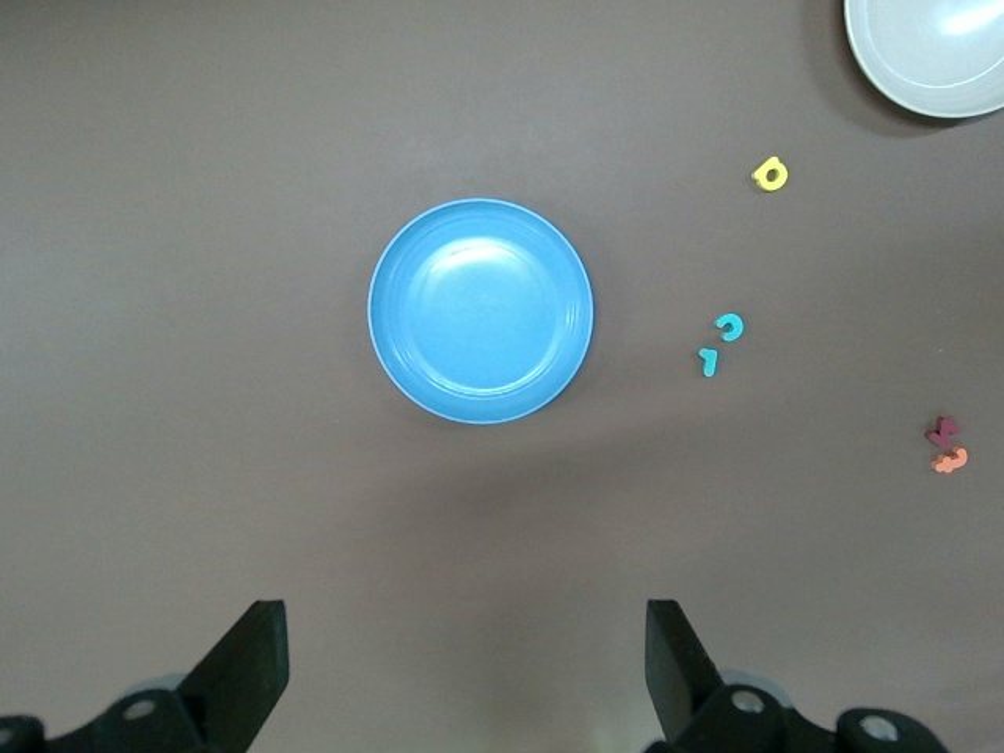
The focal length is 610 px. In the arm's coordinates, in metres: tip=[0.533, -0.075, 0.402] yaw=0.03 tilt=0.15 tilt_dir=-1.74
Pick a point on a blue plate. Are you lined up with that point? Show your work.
Blue plate: at (479, 291)
Where the gripper would land: (508, 348)
Error right in the image ≈ -0.026 m
Error up in the image ≈ 0.053 m
Image right, in the arm's axes = (cos(yaw), sin(yaw)) = (cos(0.03), sin(0.03)) = (1.000, 0.030)
Image up, in the arm's axes = (-sin(yaw), cos(yaw)) = (-0.030, 1.000)
Move = error right * image right + error up * image up = -0.026 * (1.000, 0.030) + 0.053 * (-0.030, 1.000) = (-0.028, 0.052) m
Target = tip + move = (0.533, -0.075) + (-0.028, 0.052) = (0.505, -0.023) m
Distance to move = sqrt((-0.028)^2 + 0.052^2) = 0.059 m
Lined up (within 0.02 m)? 0.059 >= 0.02, so no
